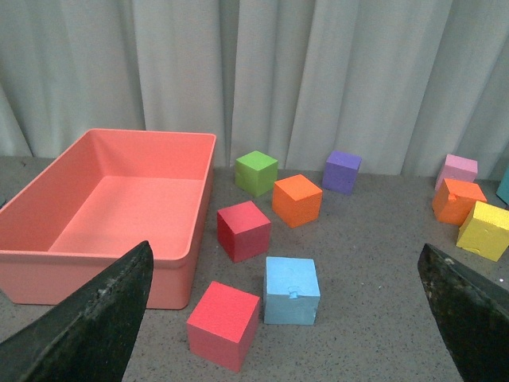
Q: Where in the image can you see the nicked blue block?
A: x=291, y=290
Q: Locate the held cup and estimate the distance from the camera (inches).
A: I don't see the held cup anywhere in the frame.
